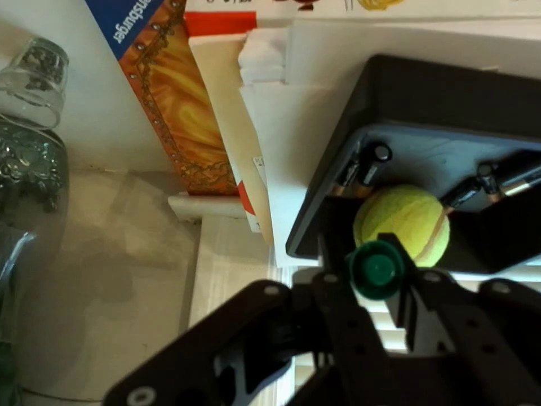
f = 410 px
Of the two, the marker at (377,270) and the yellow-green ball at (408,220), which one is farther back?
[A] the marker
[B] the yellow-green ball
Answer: B
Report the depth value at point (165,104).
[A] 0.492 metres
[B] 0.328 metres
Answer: B
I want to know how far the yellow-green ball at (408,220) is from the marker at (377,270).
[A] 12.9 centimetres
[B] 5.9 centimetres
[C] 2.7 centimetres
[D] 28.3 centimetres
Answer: A
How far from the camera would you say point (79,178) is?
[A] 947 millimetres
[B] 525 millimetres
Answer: B
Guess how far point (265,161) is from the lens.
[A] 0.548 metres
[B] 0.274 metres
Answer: B
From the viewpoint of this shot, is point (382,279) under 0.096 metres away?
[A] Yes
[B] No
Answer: B
